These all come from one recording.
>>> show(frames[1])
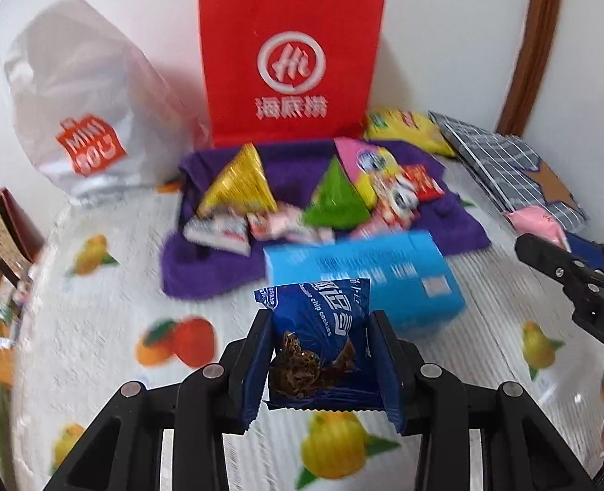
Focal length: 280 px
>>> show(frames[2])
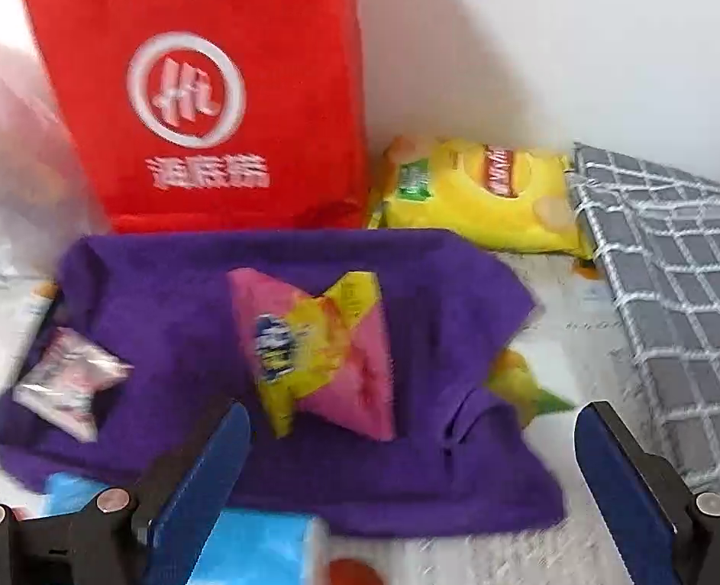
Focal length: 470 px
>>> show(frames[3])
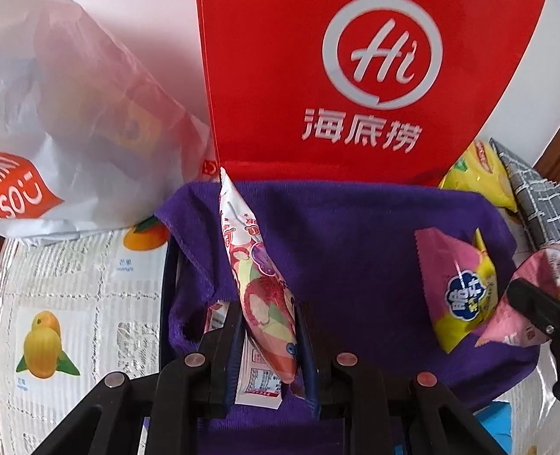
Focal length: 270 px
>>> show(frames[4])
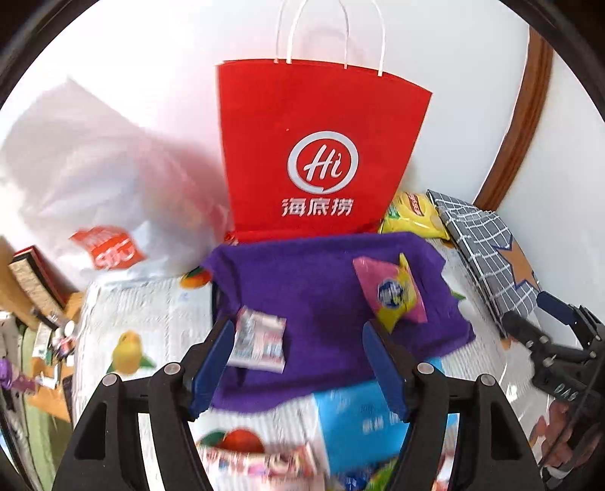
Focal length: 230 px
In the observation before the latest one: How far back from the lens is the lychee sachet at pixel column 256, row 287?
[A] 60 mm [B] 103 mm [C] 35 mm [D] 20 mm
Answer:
[B]
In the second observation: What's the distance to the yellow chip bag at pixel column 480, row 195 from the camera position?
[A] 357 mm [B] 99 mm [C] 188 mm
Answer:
[A]
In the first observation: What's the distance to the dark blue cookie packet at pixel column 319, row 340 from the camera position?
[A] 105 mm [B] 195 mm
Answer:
[A]
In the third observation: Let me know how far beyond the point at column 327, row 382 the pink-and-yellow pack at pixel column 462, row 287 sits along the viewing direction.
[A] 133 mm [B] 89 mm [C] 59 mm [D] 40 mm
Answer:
[B]
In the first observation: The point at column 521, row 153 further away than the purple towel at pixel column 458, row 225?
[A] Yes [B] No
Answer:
[A]
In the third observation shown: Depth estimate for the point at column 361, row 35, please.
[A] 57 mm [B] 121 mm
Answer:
[B]
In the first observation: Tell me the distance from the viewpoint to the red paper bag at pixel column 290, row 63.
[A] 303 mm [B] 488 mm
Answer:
[A]
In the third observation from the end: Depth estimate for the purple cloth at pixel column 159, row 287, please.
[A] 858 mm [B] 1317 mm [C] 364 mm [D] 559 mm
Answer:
[C]
